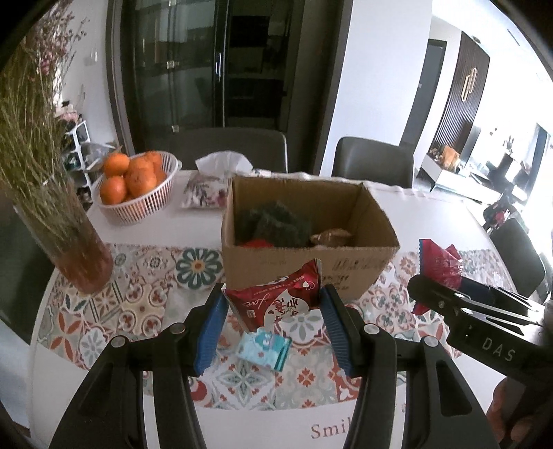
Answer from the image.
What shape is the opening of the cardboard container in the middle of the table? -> Roughly rectangular
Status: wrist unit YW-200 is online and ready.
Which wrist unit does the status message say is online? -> YW-200
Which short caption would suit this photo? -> Black robot grippers hold shiny red packets over a dining table with an open box on it.
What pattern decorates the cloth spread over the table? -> It has a repeating pattern of small reddish motifs and larger dark, round floral designs on a pale background.
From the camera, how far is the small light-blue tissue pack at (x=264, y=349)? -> 0.269 meters
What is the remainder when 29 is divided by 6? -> The remainder is 5.
